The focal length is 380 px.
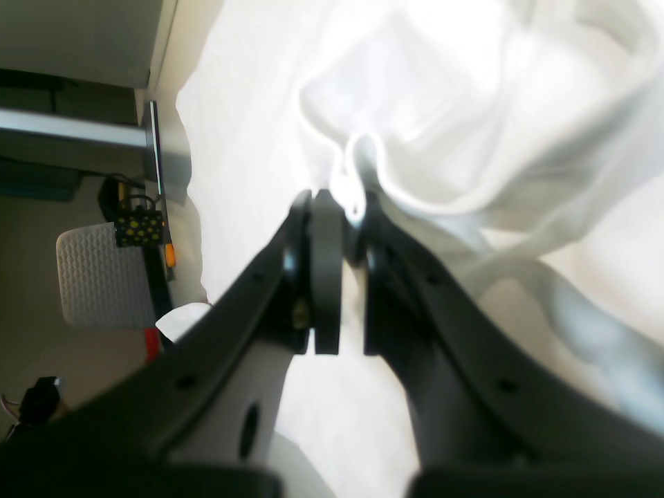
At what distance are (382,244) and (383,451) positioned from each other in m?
0.161

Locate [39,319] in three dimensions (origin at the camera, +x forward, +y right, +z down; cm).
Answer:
(236.1, -178.6, 43.4)

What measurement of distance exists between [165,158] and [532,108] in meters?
0.763

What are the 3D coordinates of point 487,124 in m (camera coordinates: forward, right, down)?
(0.121, 0.051, -0.040)

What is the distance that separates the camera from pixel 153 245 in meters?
0.918

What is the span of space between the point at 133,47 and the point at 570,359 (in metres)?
0.945

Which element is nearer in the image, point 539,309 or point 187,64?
point 539,309

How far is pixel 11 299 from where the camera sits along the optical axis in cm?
232.3

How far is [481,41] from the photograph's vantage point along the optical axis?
4.87 inches

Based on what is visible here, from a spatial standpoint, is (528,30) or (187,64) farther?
(187,64)

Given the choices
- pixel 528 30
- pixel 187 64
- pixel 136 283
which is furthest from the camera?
pixel 136 283

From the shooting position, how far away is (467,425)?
6.0 cm

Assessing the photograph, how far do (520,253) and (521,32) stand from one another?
0.237 feet

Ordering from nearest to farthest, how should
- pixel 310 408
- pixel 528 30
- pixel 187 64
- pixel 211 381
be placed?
pixel 211 381
pixel 528 30
pixel 310 408
pixel 187 64

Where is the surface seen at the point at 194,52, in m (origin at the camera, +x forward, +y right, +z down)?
(0.501, -0.180, -0.257)

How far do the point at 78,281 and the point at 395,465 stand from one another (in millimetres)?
1635

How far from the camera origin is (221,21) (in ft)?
1.276

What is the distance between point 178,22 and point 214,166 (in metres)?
0.278

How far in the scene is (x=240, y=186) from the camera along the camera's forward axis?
0.379m

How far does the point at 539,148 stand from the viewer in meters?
0.110

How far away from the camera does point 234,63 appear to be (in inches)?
14.38

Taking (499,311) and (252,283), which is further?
(499,311)

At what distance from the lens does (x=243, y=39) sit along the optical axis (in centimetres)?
33.9
